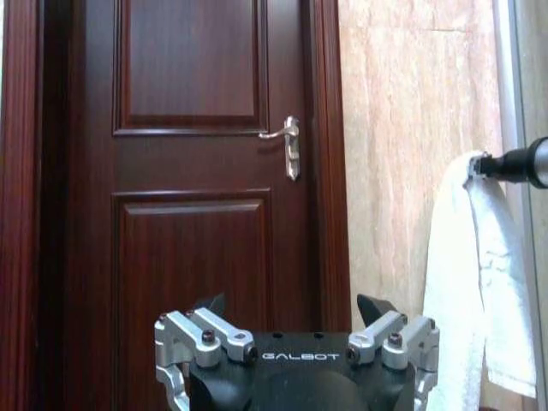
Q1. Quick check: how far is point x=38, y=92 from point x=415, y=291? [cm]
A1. 102.4cm

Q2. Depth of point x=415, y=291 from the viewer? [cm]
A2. 75.4cm

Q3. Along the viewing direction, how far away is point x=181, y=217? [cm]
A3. 79.1cm

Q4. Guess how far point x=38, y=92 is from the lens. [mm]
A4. 661mm

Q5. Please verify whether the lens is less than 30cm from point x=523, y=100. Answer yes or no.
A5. No

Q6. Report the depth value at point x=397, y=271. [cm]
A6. 75.3cm

